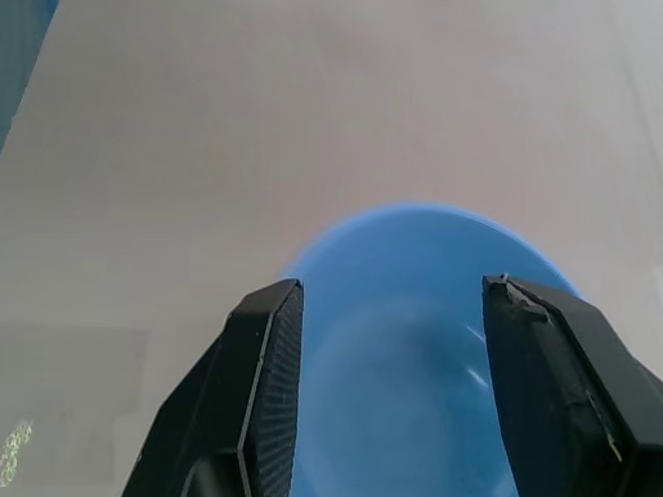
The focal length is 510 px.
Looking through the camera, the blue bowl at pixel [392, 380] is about 16.0 cm away.
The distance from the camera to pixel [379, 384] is 15.9 cm.
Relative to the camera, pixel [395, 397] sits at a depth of 16.0 cm.
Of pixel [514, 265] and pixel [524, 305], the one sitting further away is pixel [514, 265].
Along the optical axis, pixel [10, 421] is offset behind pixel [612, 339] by 11.1 cm.
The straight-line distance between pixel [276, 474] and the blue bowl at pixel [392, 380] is 9.5 cm.
